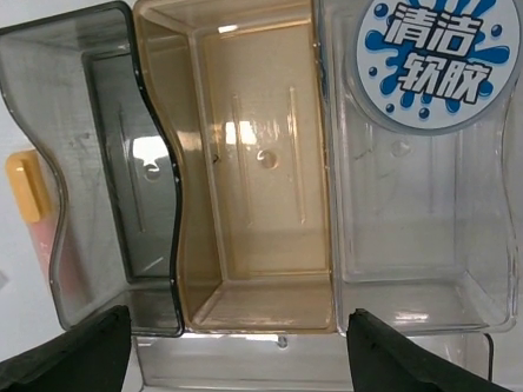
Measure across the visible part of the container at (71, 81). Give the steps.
True span ~ 15.9 cm
Edges: (60, 15), (140, 332)
Span in the image = sqrt((140 - 60)**2 + (332 - 15)**2) = 327 px
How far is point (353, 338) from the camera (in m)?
0.140
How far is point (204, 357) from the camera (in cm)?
32.5
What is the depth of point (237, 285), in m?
0.295
